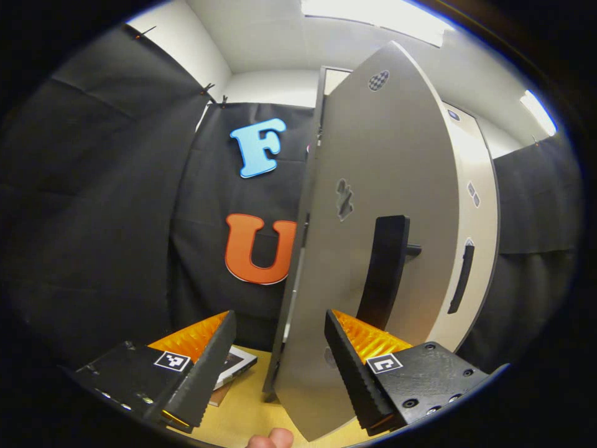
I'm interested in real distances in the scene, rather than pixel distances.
Operator: Can you measure the spot at pixel (x=263, y=144) to the spot at pixel (x=330, y=100)? Tell me briefly.
Robot: About 54.7 centimetres, straight-line.
Operator: Range to the spot at pixel (x=267, y=195)? Tell me briefly.
Robot: 80.4 centimetres.
Operator: Along the viewing direction, how far away is the spot at pixel (x=279, y=158)? Tell me briefly.
Robot: 82.5 centimetres or so.
Operator: Depth of the spot at pixel (x=239, y=300) from the viewer? Answer in a sentence.
Robot: Its depth is about 71.4 centimetres.
Operator: What is the depth value of the spot at pixel (x=330, y=100)? Answer in a sentence.
Robot: It's 33.1 centimetres away.
Operator: I want to know how far the spot at pixel (x=263, y=144) is from the camera. Tell me briefly.
Robot: 81.8 centimetres, roughly.
